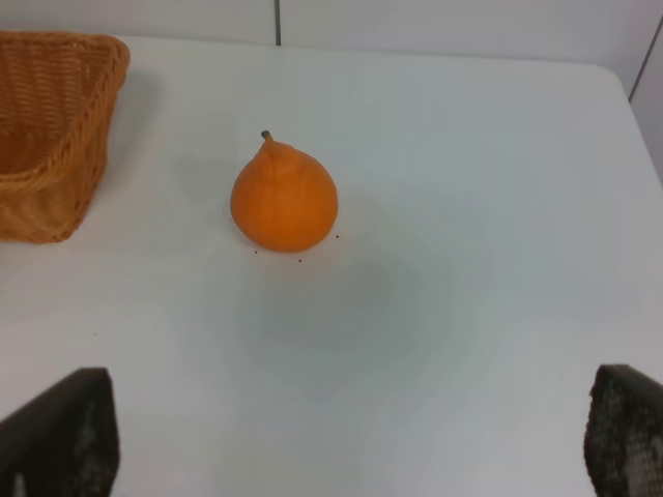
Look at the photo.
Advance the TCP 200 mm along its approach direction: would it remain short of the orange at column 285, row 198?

Yes

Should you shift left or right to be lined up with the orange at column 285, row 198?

left

